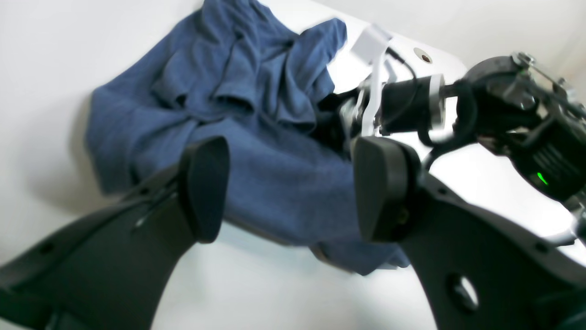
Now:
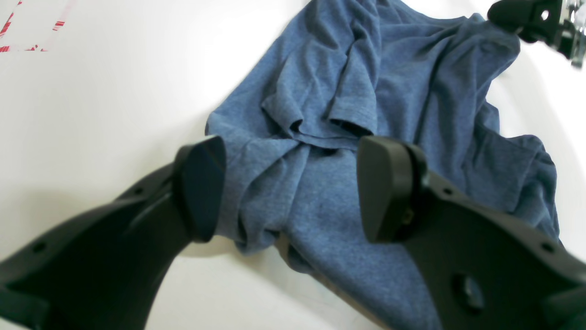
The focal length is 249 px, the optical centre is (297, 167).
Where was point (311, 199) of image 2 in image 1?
hidden
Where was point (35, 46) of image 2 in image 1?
out of view
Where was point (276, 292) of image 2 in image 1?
hidden
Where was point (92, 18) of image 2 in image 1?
out of view
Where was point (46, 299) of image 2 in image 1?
on the gripper
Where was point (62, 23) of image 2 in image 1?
out of view
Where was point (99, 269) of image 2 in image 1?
on the gripper
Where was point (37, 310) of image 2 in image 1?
on the gripper
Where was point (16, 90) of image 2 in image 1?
out of view
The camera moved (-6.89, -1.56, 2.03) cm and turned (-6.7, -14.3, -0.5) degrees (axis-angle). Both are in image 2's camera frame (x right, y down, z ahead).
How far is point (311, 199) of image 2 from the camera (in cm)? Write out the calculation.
Match in image 1: hidden, so can't triangulate
Depth by eye ≈ 17.4 cm
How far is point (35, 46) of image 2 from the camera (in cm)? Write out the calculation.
Match in image 1: out of view, so can't triangulate
Depth by eye ≈ 24.2 cm
